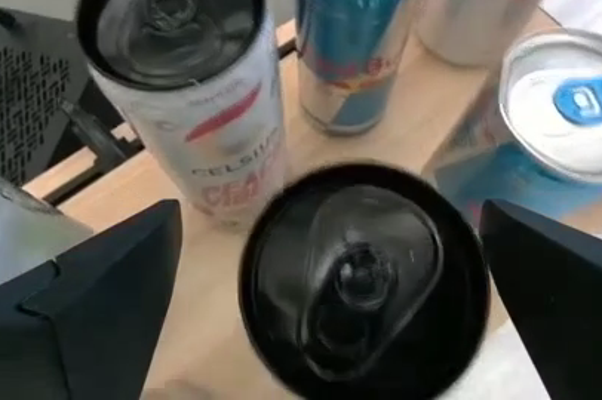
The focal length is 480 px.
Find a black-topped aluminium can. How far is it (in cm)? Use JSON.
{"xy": [172, 17], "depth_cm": 13.4}
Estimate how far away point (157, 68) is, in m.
0.13
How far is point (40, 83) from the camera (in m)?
0.64
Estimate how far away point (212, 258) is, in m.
0.25
